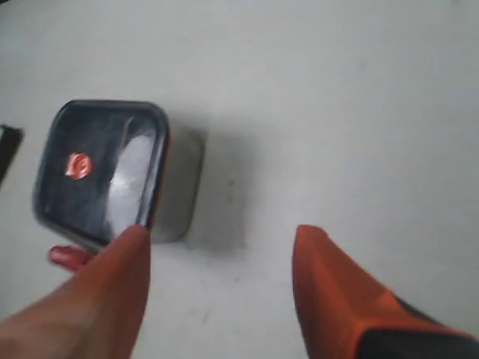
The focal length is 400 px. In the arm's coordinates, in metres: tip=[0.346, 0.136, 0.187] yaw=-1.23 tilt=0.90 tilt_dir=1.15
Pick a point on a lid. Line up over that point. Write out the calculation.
Lid: pixel (99, 182)
Going straight down, the gripper lands at: (425, 247)
Offset right in the picture ≈ -0.283 m
Offset up in the picture ≈ 0.057 m
Picture right, in the arm's axes = (cos(yaw), sin(yaw)) = (cos(-1.23), sin(-1.23)) = (0.334, -0.942)
Picture up, in the arm's axes = (-sin(yaw), cos(yaw)) = (0.942, 0.334)
Move = offset right · picture right + offset up · picture up = -0.283 · (0.334, -0.942) + 0.057 · (0.942, 0.334) = (-0.041, 0.286) m
Target = tip + move = (0.346, 0.136) + (-0.041, 0.286) = (0.305, 0.422) m
Distance to move = √((-0.041)² + 0.286²) = 0.289 m
Lined up to begin with (within 0.02 m)? 0.289 ≥ 0.02, so no
